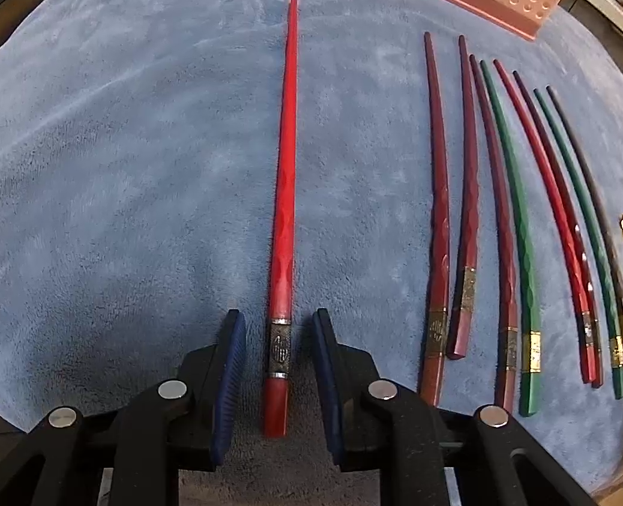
The actual distance between the spot at pixel (66, 253) and the spot at pixel (381, 214) is close to 13 centimetres.
The spot at pixel (283, 119) appears at a camera distance of 16 centimetres.
The range from the camera to the spot at pixel (454, 99) is 20 centimetres.
